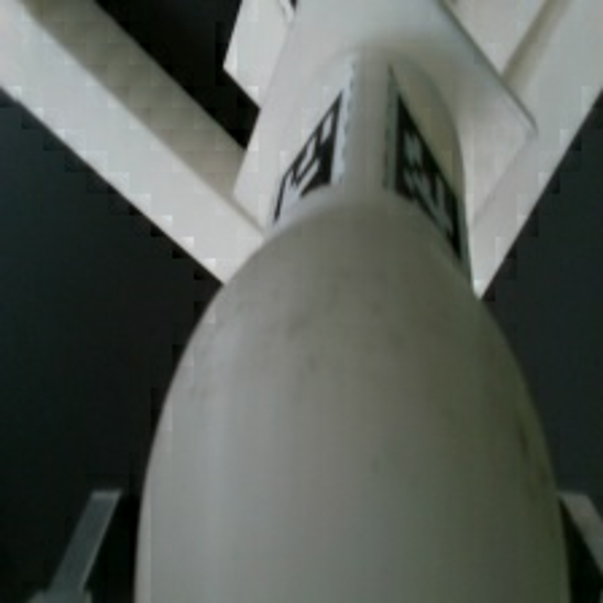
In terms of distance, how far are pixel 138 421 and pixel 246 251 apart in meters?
0.121

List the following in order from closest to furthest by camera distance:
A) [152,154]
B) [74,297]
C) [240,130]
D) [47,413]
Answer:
[152,154] → [240,130] → [74,297] → [47,413]

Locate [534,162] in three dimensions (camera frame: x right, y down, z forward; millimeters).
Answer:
(77, -25, 144)

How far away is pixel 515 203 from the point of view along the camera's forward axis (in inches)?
5.86

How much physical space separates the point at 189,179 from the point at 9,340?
5.91 inches

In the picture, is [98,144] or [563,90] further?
[98,144]

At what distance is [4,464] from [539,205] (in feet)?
1.040

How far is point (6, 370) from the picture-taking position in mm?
244

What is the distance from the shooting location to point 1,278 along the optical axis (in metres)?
0.223

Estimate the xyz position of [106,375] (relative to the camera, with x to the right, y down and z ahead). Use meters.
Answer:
(-0.111, 0.025, 0.237)

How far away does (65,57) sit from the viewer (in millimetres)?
150

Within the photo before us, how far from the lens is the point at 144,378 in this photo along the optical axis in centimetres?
23.4

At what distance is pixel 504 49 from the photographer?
0.149 metres

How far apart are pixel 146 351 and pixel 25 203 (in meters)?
0.069

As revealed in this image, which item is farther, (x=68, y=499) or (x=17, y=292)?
(x=68, y=499)

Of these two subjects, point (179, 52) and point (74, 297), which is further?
point (74, 297)

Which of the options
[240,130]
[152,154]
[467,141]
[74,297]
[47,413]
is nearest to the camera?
[467,141]

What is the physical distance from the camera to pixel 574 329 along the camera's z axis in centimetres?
20.0

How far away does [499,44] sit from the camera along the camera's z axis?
0.149 m

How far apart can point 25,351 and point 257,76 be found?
0.167 m

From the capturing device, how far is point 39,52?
0.491 ft

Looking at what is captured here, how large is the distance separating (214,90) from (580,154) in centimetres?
15.1

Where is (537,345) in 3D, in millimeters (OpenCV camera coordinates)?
(111, 13, 205)
